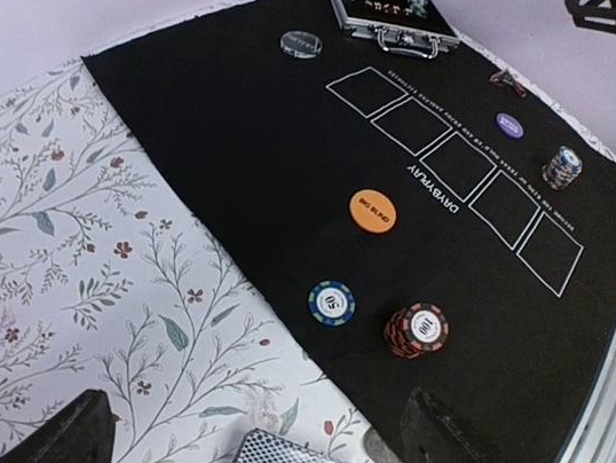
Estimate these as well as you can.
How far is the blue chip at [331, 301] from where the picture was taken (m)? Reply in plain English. The camera is separated from the blue chip at [331, 301] by 0.316 metres.
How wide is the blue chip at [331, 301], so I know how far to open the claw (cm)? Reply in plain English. To fit around the blue chip at [331, 301], the fingers should spread 4.0 centimetres.
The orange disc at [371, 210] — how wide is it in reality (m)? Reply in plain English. To grasp the orange disc at [371, 210], the gripper must open about 0.049 metres.
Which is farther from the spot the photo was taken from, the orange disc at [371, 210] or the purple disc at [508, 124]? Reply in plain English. As for the orange disc at [371, 210] and the purple disc at [508, 124], the farther away is the purple disc.
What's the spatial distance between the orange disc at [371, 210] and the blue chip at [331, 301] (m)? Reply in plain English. The distance separating the orange disc at [371, 210] and the blue chip at [331, 301] is roughly 0.107 metres.
